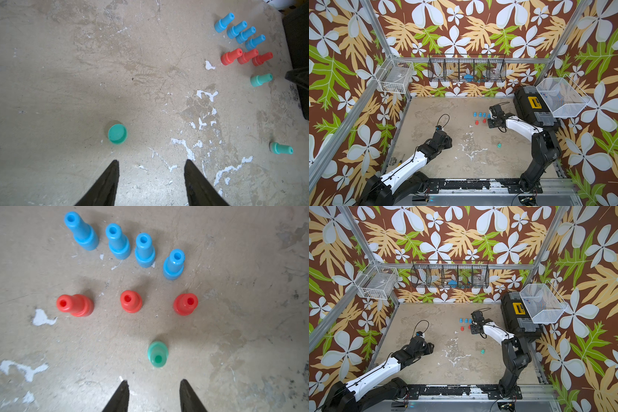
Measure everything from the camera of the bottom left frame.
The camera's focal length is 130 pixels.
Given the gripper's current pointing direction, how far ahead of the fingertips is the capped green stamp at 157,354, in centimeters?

Approximately 3.8 cm.

